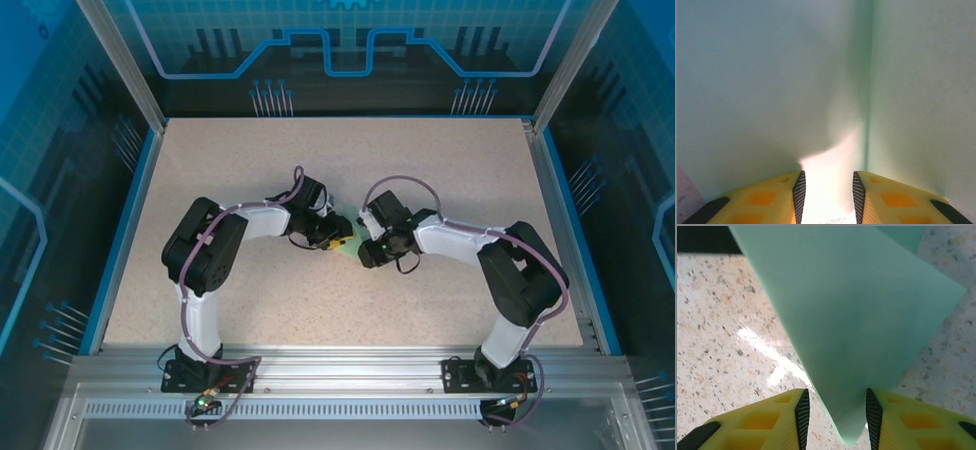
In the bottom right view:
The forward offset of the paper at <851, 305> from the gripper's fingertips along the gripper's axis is 1.9 cm.
